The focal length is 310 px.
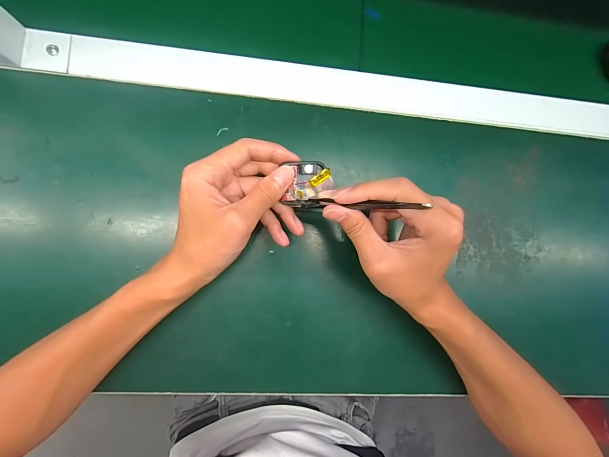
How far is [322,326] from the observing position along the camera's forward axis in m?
0.325

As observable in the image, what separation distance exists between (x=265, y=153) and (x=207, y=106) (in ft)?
0.343

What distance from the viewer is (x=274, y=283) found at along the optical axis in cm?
32.0

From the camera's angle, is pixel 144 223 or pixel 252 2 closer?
pixel 144 223

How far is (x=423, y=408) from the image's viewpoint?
3.539 feet

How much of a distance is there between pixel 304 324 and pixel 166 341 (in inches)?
5.29

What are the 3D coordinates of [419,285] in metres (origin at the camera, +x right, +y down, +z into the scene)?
(0.092, 0.046, 0.251)

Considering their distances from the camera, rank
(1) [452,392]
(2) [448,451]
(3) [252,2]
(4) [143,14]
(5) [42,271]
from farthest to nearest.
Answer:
1. (2) [448,451]
2. (3) [252,2]
3. (4) [143,14]
4. (1) [452,392]
5. (5) [42,271]

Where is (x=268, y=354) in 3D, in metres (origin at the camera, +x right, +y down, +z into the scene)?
(-0.036, 0.126, 0.313)

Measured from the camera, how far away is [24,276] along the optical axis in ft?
0.964

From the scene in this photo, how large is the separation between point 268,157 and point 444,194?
0.664 ft

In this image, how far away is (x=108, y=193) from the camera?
302mm

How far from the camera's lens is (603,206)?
0.375m

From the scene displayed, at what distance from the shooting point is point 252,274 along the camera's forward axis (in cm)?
31.7

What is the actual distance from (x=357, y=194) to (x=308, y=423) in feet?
1.174

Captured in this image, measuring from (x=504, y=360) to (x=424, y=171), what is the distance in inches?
7.73

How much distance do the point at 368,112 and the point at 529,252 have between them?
0.787 feet

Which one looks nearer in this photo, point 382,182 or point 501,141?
point 382,182

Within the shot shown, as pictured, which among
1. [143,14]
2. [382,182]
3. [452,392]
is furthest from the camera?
[143,14]

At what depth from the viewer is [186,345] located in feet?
0.999

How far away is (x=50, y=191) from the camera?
0.978ft

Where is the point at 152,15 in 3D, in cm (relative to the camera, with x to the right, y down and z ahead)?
(-36.7, -51.5, 75.6)

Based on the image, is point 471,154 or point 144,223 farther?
point 471,154
